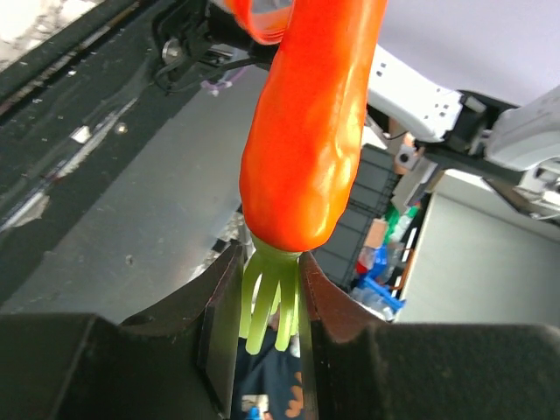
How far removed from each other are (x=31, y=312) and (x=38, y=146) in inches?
6.73

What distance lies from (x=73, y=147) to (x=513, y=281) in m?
3.17

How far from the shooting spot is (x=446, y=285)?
2652 mm

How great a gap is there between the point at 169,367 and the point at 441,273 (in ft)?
9.72

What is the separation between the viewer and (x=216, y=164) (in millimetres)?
596

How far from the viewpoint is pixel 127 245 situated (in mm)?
441

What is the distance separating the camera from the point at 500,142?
396mm

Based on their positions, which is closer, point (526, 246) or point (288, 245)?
point (288, 245)

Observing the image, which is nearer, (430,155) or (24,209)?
(24,209)

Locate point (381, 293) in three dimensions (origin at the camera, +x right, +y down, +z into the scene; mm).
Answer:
(636, 511, 2203)

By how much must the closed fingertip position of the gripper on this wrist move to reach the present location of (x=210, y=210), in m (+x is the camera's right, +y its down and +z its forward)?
(-0.132, -0.026, 0.508)

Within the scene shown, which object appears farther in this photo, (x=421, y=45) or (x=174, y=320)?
(x=421, y=45)

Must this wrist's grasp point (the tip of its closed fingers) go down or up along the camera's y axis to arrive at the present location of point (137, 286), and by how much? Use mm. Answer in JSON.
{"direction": "down", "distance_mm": 90}

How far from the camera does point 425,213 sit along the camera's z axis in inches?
114.33

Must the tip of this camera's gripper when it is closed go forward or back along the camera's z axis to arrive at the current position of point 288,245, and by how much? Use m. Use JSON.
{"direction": "back", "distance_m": 0.039}

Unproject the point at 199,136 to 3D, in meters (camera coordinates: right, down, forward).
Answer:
(-0.121, -0.114, 0.498)

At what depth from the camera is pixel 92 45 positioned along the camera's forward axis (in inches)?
10.89

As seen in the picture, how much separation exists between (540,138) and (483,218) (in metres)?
2.96

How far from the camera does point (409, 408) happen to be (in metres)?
0.03

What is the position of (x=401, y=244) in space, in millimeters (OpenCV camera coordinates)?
(900, 230, 2591)

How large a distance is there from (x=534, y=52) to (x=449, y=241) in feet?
8.20

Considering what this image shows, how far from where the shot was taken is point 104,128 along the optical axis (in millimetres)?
323

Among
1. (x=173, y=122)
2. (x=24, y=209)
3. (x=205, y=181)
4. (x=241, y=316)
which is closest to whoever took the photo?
(x=241, y=316)

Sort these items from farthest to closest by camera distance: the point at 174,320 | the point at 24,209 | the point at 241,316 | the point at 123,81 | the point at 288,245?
the point at 123,81
the point at 24,209
the point at 241,316
the point at 288,245
the point at 174,320

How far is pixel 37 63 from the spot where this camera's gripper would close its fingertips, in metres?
0.23

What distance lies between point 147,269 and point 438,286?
2602 millimetres

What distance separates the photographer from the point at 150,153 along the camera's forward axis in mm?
407
